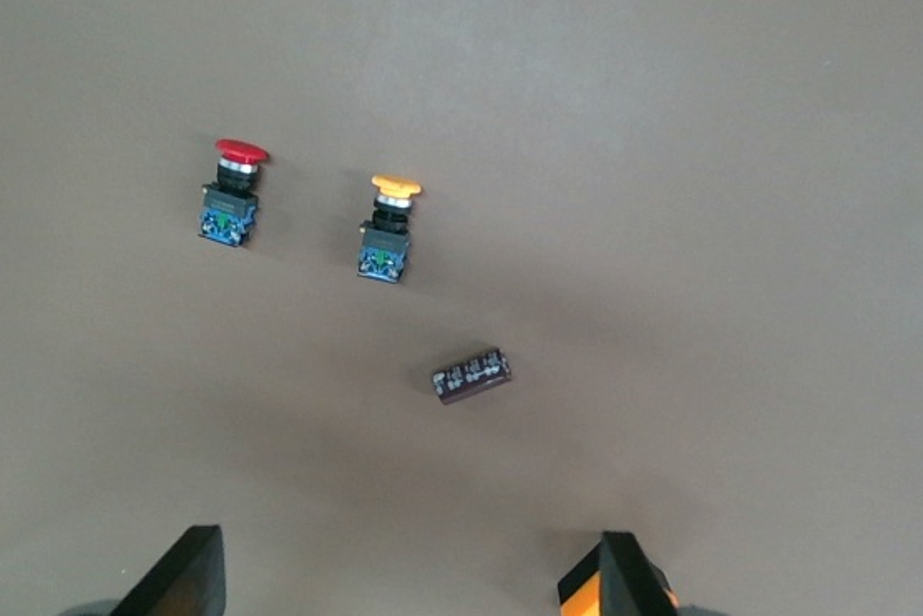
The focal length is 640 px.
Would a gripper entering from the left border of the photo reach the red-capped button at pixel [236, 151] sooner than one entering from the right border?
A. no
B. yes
B.

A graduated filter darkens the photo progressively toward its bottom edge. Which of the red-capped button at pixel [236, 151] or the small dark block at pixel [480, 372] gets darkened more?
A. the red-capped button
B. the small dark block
B.

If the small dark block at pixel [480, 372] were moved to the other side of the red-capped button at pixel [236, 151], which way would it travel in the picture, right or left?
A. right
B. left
B.

